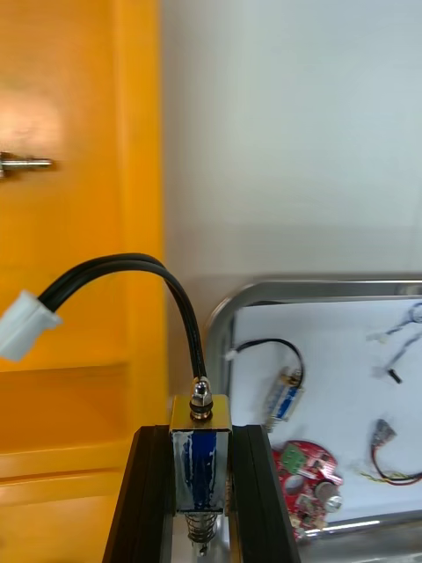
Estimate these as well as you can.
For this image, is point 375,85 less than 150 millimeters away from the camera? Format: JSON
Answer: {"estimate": false}
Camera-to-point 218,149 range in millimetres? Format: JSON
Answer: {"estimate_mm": 204}
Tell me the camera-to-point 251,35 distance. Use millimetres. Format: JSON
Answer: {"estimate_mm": 190}
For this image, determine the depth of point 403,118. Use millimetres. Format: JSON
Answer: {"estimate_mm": 216}
